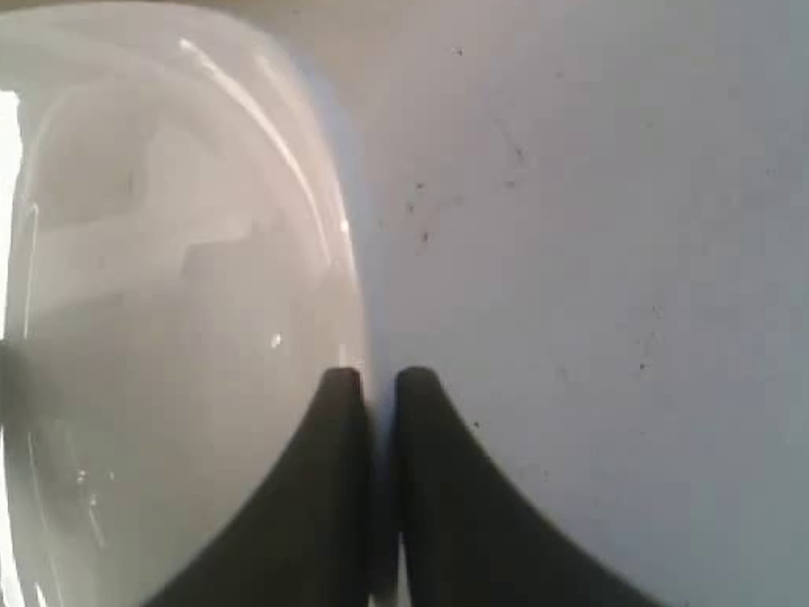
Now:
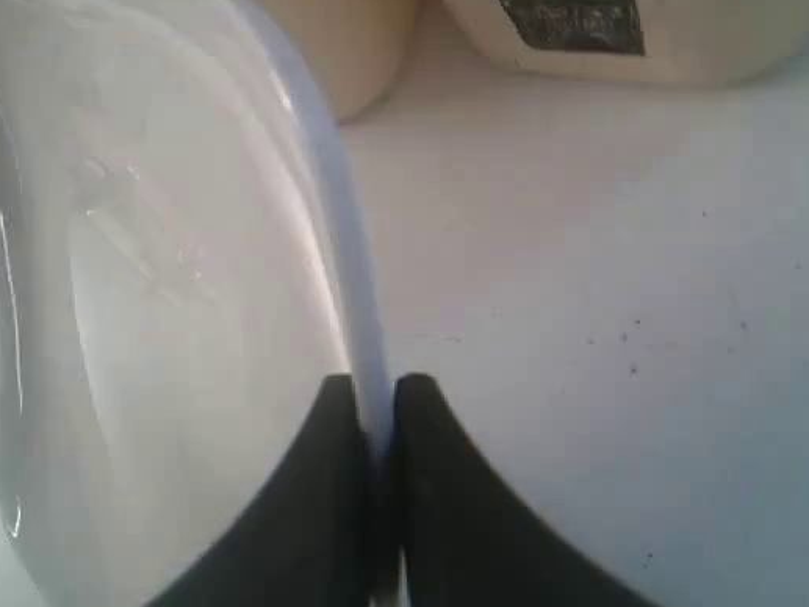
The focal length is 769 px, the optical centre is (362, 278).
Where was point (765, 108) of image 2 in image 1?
out of view
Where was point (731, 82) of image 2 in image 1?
out of view
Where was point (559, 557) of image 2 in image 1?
on the gripper
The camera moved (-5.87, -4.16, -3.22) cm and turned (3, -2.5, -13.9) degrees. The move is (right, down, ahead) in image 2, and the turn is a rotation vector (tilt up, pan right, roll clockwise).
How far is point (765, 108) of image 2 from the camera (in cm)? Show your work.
Same point in image 1: out of view, so can't triangulate
Estimated depth ≈ 32.1 cm
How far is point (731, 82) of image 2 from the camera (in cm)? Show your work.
Same point in image 1: out of view, so can't triangulate
Estimated depth ≈ 33.0 cm
